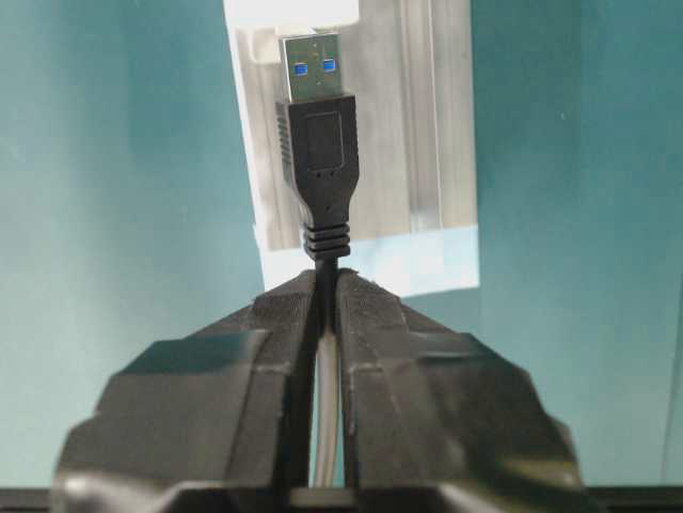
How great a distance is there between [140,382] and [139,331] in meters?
0.142

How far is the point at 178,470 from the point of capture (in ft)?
0.209

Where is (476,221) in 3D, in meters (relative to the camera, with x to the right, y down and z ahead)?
(0.038, -0.012, 0.190)

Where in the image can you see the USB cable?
[318, 128]

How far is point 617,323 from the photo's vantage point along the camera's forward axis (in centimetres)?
23.9

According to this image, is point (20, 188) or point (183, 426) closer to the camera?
point (183, 426)

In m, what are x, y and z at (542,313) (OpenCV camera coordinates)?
(0.069, 0.016, 0.233)

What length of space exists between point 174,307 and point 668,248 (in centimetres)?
16.2

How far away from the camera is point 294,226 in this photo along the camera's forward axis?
0.183 m

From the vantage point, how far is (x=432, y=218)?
189 mm

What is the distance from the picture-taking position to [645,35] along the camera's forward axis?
0.204 meters

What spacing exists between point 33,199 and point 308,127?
92 millimetres

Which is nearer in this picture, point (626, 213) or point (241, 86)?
point (241, 86)

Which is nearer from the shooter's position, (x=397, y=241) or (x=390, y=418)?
(x=390, y=418)

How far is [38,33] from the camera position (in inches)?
7.07

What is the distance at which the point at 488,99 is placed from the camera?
0.205 metres

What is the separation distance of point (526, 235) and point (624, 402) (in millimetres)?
79

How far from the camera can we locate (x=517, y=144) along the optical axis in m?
0.211
